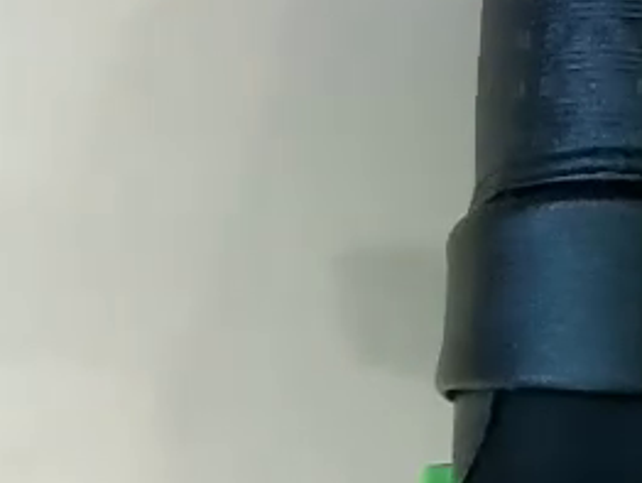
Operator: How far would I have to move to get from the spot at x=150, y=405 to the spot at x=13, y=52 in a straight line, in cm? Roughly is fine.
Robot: Close to 9 centimetres.
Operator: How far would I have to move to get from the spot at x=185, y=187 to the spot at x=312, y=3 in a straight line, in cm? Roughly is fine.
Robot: Close to 5 centimetres.
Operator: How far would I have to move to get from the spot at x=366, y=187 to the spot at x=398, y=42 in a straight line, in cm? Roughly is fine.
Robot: Close to 3 centimetres.
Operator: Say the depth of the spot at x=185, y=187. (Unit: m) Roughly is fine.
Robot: About 0.19 metres from the camera.
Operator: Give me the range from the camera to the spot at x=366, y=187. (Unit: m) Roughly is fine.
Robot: Roughly 0.18 metres from the viewpoint.
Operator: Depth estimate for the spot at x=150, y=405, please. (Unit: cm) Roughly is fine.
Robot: The spot at x=150, y=405 sits about 22 centimetres away.
